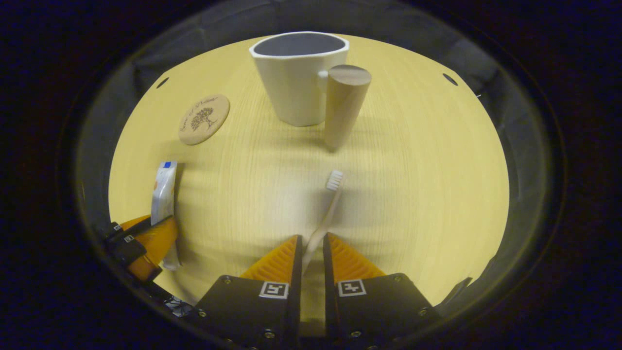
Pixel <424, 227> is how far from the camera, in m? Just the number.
0.136

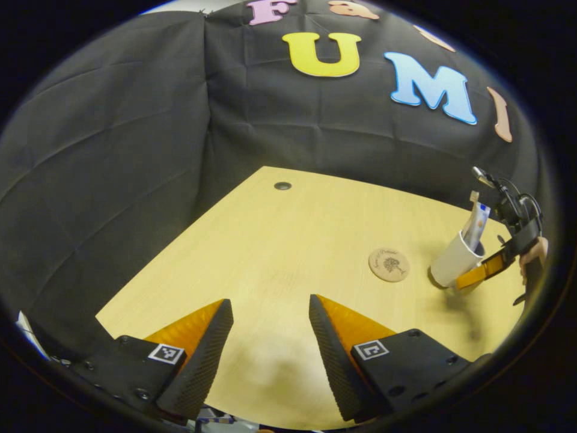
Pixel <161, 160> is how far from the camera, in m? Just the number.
0.690

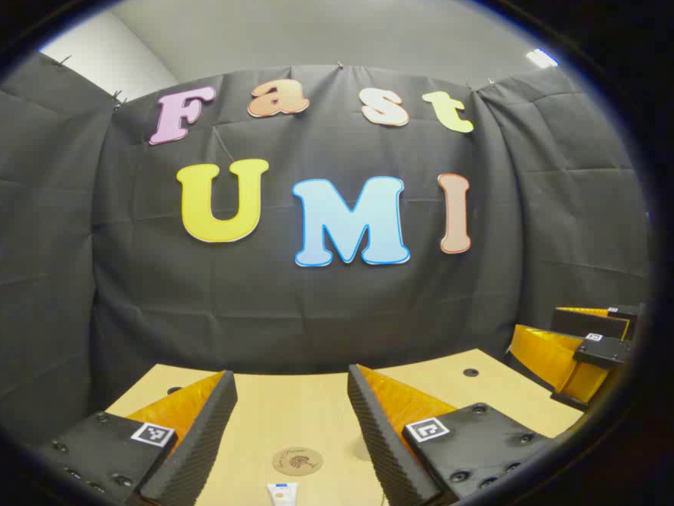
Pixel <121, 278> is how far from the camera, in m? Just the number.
0.732

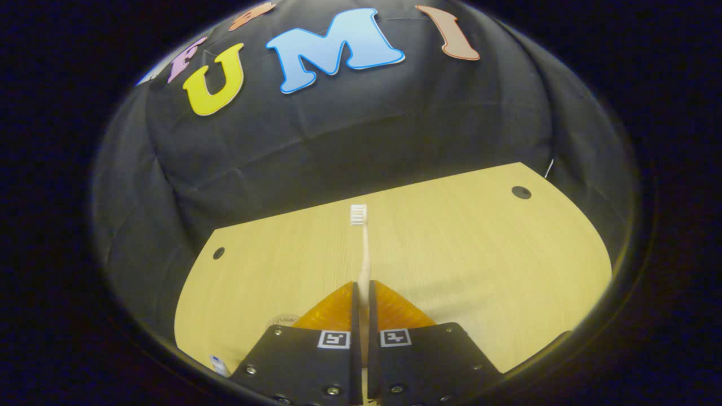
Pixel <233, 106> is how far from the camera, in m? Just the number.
0.389

